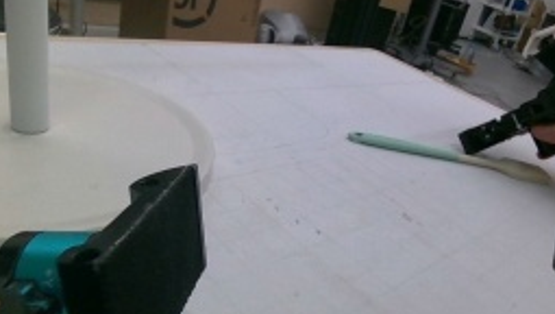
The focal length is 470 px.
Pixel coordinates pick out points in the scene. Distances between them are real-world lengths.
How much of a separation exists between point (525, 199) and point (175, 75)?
13.15 inches

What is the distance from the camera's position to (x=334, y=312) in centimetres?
22.2

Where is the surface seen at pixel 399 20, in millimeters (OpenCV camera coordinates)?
(914, -1014, 3467)

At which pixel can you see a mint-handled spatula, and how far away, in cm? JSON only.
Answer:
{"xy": [418, 147], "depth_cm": 42.0}

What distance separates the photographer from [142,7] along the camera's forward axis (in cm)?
185.2

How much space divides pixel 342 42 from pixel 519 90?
2.520m

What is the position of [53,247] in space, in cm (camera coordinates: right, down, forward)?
(-3.5, 1.4, 7.9)

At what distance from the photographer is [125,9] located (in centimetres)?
192.2

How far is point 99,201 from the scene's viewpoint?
243 millimetres

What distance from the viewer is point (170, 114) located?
35.0 cm

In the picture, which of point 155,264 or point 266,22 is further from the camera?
point 266,22

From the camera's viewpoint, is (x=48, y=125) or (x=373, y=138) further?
(x=373, y=138)

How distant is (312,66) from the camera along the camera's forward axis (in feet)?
1.934

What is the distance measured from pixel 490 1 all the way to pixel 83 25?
381.5cm

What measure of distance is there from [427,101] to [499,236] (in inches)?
11.49

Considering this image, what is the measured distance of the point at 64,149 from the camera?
279mm

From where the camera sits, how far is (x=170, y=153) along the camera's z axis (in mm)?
301

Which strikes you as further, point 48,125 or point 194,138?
point 194,138
